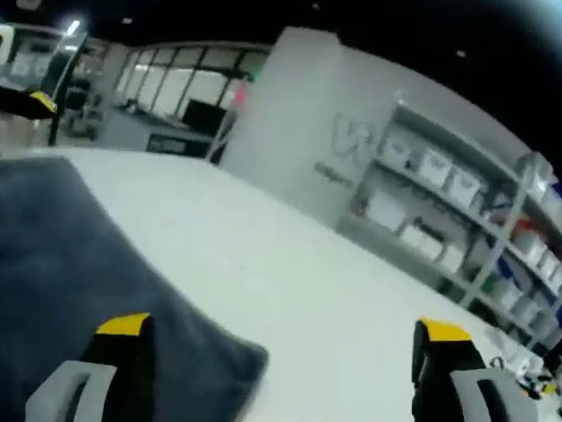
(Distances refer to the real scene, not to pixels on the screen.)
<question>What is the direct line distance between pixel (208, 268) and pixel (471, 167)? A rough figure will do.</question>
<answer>2.7 m</answer>
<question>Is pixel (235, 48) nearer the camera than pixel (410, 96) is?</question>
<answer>no</answer>
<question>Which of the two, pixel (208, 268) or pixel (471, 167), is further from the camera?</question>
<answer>pixel (471, 167)</answer>
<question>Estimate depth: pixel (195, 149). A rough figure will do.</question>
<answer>2.5 m</answer>
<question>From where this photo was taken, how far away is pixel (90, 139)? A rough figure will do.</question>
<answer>2.3 m</answer>
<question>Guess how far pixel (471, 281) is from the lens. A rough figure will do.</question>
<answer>1.7 m</answer>
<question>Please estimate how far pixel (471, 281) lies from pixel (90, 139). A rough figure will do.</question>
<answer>5.1 m</answer>
